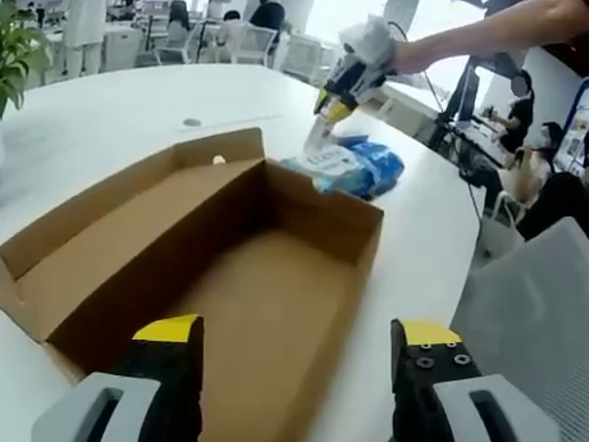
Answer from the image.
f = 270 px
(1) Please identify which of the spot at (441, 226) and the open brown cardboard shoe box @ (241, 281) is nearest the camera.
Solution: open brown cardboard shoe box @ (241, 281)
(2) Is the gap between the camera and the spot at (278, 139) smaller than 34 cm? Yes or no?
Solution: No
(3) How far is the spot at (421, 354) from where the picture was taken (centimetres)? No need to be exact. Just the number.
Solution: 8
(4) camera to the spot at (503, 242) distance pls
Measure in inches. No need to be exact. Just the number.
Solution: 60
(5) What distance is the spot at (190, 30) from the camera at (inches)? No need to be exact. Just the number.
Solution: 85
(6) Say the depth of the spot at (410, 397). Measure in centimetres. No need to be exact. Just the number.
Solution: 6
